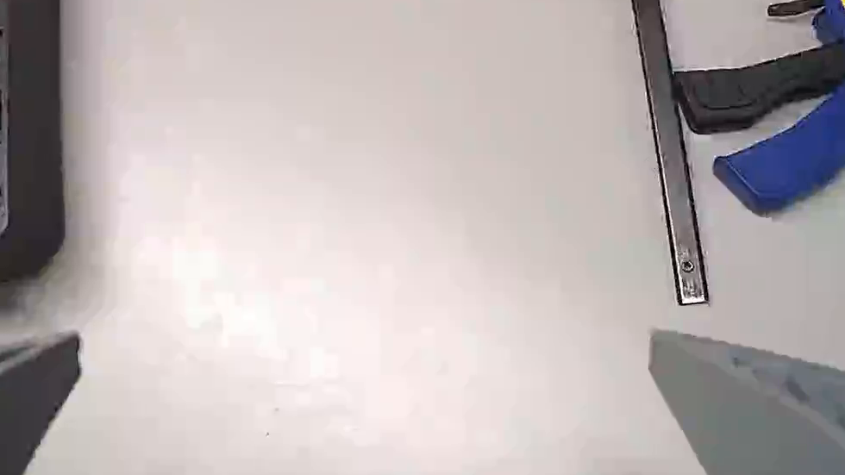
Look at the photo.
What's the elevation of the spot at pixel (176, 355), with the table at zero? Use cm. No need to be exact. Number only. 0
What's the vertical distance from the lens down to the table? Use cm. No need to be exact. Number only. 36
